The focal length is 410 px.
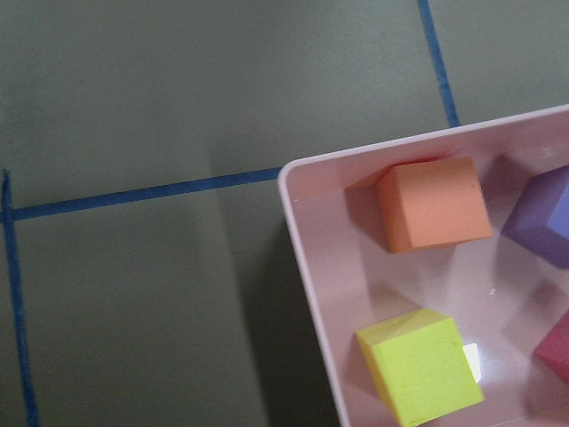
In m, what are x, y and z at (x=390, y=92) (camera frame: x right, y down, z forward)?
(0.097, -0.114, 0.380)

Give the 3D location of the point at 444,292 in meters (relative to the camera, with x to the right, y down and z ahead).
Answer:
(0.137, 0.066, 0.357)

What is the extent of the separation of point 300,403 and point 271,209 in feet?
0.535

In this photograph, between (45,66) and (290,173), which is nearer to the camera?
(290,173)

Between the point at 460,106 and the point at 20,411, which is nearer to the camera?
the point at 20,411

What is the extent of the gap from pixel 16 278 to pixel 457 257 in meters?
0.376

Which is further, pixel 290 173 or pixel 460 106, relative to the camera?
pixel 460 106

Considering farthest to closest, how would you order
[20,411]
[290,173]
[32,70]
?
[32,70]
[20,411]
[290,173]

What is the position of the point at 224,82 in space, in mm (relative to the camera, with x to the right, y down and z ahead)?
(-55, -121, 374)

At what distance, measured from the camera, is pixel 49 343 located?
0.340m

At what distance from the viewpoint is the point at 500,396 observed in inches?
13.65

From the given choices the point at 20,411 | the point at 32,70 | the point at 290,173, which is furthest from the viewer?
the point at 32,70

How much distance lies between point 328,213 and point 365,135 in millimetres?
79

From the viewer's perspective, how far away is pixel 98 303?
0.345 metres

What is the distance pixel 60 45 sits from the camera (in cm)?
37.2

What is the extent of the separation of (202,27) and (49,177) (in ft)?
0.626

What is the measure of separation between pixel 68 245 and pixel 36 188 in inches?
2.28

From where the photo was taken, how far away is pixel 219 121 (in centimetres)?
36.9

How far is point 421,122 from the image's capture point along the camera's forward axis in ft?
1.239

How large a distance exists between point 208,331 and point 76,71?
0.258m

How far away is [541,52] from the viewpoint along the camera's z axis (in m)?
0.392

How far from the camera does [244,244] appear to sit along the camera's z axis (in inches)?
13.99

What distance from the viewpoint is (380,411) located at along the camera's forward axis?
0.341m
